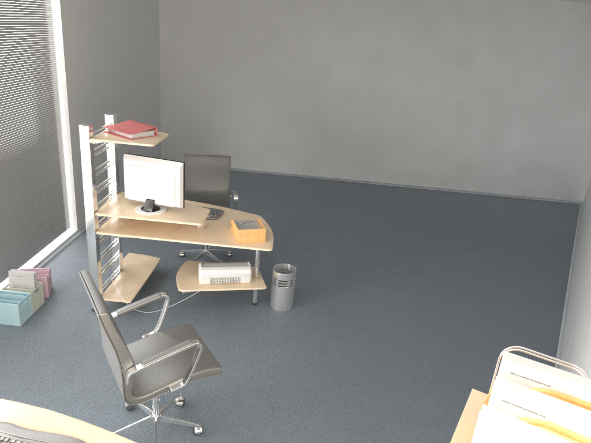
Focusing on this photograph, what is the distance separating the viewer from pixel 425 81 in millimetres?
7851

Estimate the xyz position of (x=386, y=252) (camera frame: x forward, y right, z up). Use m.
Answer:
(5.92, 1.05, -0.36)

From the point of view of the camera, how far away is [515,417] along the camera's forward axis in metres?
1.16

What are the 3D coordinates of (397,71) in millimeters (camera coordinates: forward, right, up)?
(7819, 1556, 2297)

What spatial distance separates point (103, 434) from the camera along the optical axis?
7.02ft

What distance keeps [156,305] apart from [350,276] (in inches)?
77.5

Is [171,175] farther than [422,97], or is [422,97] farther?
[422,97]

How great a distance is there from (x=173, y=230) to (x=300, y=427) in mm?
1843

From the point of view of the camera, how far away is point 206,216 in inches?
161

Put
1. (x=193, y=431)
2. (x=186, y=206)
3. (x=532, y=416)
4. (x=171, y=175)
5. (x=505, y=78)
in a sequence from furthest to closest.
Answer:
(x=505, y=78), (x=186, y=206), (x=171, y=175), (x=193, y=431), (x=532, y=416)

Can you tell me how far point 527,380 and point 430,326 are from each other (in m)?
3.36

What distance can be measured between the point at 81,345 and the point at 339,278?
249 centimetres

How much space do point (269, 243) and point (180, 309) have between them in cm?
104

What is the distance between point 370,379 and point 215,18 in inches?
237

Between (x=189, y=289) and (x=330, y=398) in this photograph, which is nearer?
(x=330, y=398)

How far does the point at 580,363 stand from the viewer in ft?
9.44

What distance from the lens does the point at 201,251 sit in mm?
5301

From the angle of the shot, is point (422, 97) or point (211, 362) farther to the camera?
point (422, 97)

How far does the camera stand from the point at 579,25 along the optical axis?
746cm

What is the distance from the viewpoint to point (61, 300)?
4.40 metres

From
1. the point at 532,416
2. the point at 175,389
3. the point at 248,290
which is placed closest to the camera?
the point at 532,416

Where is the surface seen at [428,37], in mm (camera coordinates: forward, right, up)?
(7625, 1982, 2747)

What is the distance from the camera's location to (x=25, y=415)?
86.4 inches
